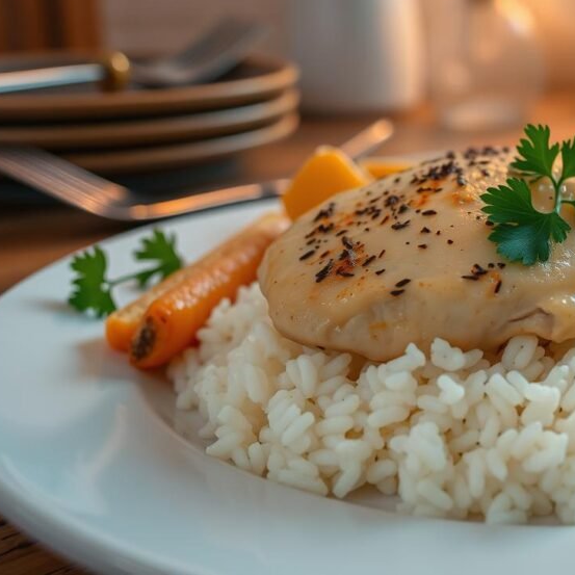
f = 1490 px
Q1. Which one is closer up, the chicken breast at [460, 271] or the roasted carrot at [190, 296]?
A1. The chicken breast is closer.

Q2. From where this photo was taken, how far away is the cooked white rice at [548, 408] in m?
A2. Looks like 0.364 meters.

